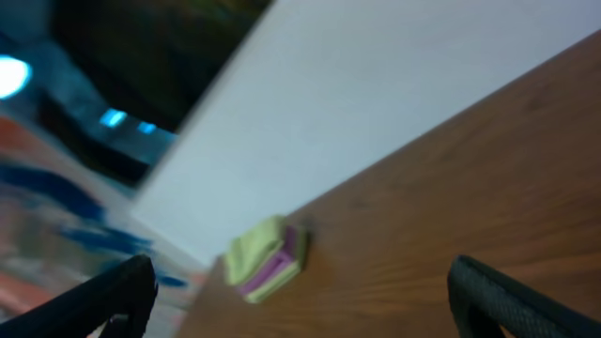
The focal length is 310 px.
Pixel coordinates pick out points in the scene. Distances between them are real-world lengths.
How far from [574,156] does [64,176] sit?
4.225ft

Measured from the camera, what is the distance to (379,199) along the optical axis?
53.5 centimetres

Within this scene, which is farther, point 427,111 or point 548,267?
point 427,111

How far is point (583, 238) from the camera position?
26.2 cm

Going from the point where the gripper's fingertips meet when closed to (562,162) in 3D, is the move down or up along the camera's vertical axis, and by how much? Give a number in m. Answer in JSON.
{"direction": "up", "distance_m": 0.040}

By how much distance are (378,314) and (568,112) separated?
33.0cm

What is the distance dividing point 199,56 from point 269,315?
0.60 meters

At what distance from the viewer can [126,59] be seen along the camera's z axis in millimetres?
801

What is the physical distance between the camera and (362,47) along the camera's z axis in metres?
0.54

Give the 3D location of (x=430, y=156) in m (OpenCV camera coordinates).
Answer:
(0.220, -0.019, 0.502)

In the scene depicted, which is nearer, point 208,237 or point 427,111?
point 427,111

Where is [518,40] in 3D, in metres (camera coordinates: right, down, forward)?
(0.347, -0.200, 0.474)

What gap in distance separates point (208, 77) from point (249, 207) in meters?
0.37

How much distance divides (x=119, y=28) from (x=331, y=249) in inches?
29.34

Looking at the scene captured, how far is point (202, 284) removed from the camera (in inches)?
39.66

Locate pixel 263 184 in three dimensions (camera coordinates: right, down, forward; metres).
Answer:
(-0.091, 0.044, 0.812)

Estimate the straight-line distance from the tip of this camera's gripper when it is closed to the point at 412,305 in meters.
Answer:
0.31

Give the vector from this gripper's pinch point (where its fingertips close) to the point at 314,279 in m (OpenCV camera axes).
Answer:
(0.029, 0.161, 0.440)

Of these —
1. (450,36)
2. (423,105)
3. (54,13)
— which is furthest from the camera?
(54,13)

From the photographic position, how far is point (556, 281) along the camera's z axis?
0.845 feet

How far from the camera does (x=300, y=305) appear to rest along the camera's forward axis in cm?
51.9

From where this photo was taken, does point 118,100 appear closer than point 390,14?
No

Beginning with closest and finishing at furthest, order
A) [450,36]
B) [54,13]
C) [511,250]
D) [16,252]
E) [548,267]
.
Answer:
[548,267] < [511,250] < [450,36] < [54,13] < [16,252]

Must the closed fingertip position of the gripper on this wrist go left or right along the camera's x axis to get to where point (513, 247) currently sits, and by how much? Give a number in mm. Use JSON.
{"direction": "right", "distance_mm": 217}

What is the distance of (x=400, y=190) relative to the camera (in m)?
0.51

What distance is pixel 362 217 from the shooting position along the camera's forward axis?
0.55 meters

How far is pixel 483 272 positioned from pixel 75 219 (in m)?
1.25
